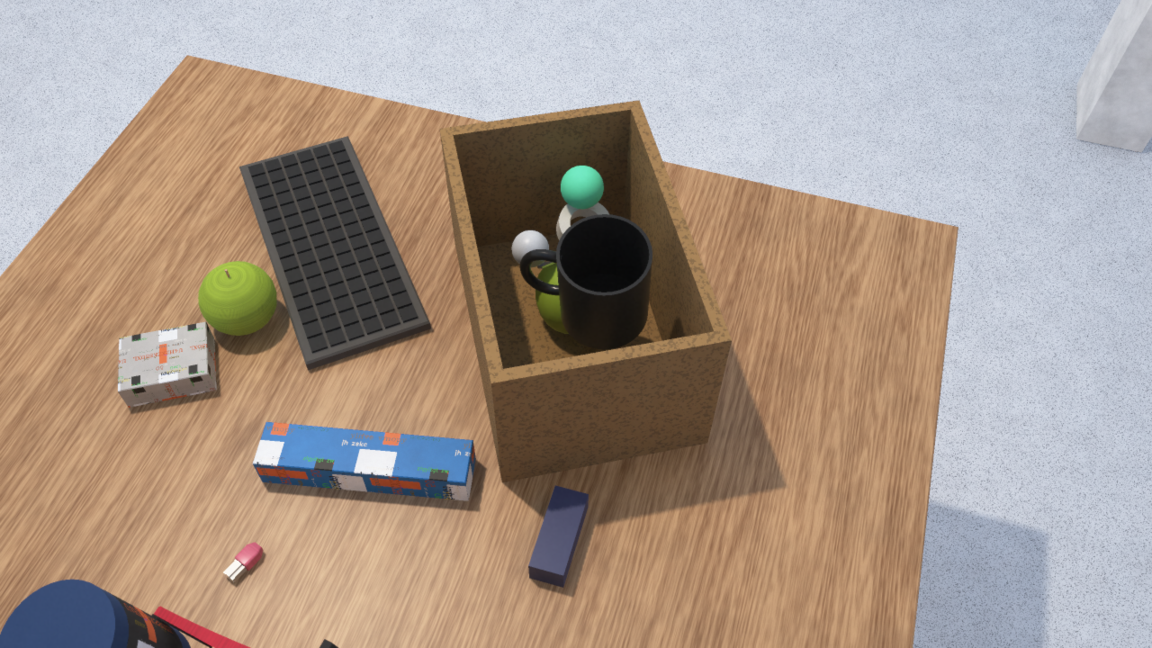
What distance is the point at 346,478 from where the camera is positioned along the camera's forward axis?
90.0 centimetres

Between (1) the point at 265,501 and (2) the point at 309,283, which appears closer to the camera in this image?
(1) the point at 265,501

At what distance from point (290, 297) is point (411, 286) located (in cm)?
12.6

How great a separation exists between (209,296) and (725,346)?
20.03 inches

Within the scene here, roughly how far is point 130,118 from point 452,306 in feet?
4.708

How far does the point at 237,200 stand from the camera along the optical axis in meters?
1.135

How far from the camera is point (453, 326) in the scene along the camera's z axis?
3.386 feet

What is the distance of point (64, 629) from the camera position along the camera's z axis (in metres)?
0.524

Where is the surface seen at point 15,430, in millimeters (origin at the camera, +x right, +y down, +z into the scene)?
(-538, 102, 954)

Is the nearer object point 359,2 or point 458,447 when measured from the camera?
point 458,447

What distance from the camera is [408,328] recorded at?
1.013 metres

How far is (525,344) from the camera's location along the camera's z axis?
39.99 inches

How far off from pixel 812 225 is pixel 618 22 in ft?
4.524

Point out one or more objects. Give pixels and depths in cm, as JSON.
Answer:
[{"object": "ball", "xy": [581, 187], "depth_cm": 96.3}, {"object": "keyboard", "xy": [332, 253], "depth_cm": 106.7}]

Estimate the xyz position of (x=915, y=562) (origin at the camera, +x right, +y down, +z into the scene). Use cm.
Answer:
(30.2, 21.2, 88.3)

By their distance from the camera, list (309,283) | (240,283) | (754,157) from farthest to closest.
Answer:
(754,157) → (309,283) → (240,283)

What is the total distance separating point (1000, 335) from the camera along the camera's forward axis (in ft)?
5.968

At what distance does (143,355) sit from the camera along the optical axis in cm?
97.0
